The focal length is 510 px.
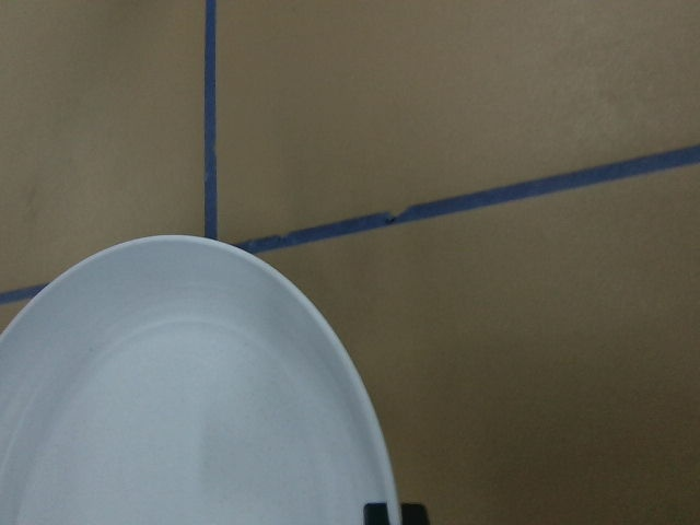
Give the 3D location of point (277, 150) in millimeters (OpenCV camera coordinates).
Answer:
(-51, -76, 350)

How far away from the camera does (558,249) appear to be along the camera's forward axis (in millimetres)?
270

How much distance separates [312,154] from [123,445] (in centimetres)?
20.8

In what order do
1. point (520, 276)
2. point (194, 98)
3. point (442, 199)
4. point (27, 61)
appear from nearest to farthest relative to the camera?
point (520, 276)
point (442, 199)
point (194, 98)
point (27, 61)

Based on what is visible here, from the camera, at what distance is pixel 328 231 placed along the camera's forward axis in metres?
0.319

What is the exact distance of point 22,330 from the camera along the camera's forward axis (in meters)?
0.216

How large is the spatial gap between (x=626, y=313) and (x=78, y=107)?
0.450m

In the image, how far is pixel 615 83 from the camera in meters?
0.283

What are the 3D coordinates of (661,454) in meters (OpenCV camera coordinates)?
(0.143, 0.089, 0.232)

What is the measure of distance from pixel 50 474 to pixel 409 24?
0.329 metres

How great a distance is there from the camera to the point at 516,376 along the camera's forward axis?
0.856ft

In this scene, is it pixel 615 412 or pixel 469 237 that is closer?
pixel 615 412

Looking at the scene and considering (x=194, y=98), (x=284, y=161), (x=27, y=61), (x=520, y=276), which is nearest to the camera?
(x=520, y=276)

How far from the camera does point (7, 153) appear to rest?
45.7 centimetres

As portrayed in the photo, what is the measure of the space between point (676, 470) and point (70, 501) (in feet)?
0.879

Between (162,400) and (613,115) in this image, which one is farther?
(613,115)

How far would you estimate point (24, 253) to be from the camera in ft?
1.355

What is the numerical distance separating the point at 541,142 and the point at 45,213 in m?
0.385

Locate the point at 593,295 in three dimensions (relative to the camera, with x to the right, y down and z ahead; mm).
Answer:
(124, 18, 259)

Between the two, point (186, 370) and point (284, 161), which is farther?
point (284, 161)

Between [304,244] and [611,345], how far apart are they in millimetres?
182

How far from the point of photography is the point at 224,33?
15.81 inches

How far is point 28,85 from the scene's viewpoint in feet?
1.555
